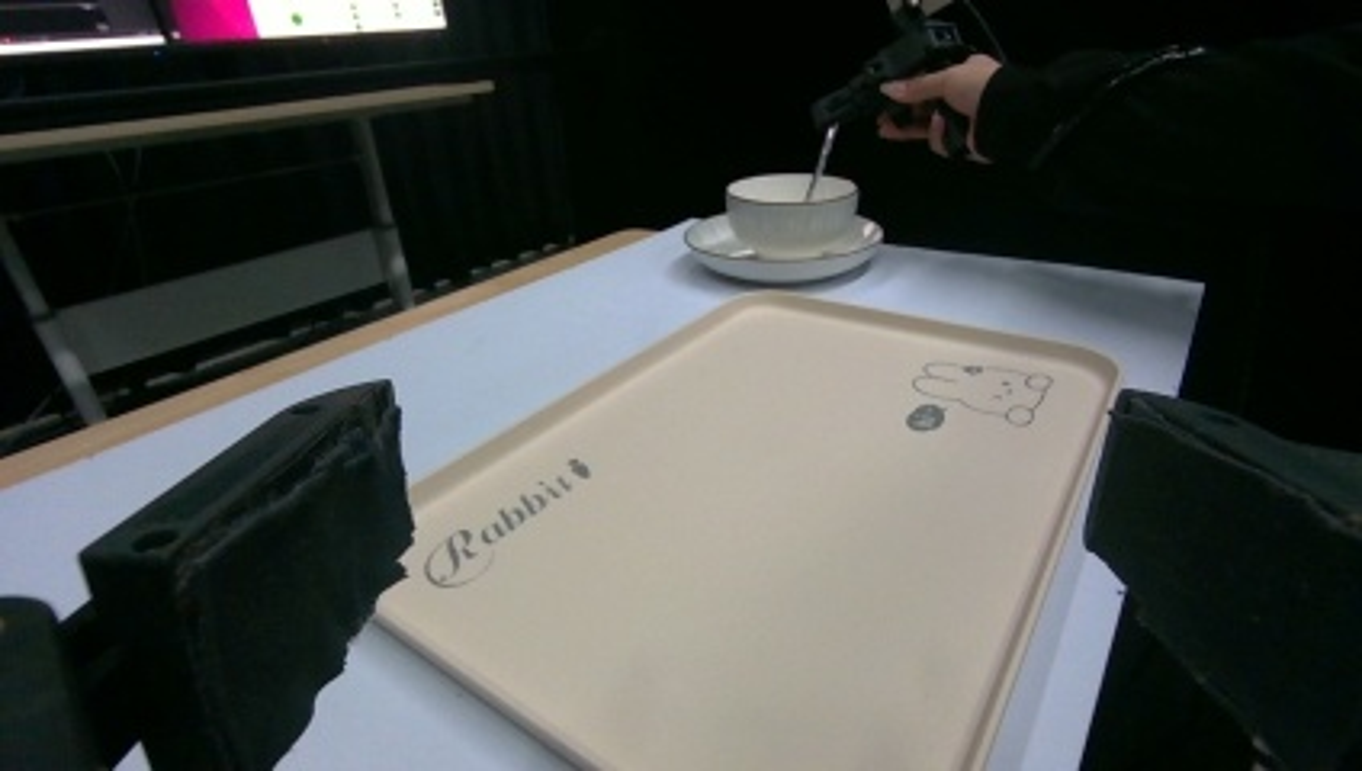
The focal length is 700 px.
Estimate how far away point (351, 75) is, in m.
1.707
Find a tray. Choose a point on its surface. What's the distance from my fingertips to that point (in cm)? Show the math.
Where the fingertips would meet: at (740, 432), depth: about 11.4 cm
Tray: at (730, 563), depth: about 29.3 cm
Forward = object depth - fingertip depth = 29.3 - 11.4 = 17.9 cm
Right of the fingertips: about 1.1 cm
Down from the fingertips: about 6.7 cm
Total distance = sqrt(forward^2 + right^2 + down^2) = sqrt(17.9^2 + 1.1^2 + 6.7^2) = 19.1 cm
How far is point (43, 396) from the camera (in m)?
1.661
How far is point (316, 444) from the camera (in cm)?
7.4
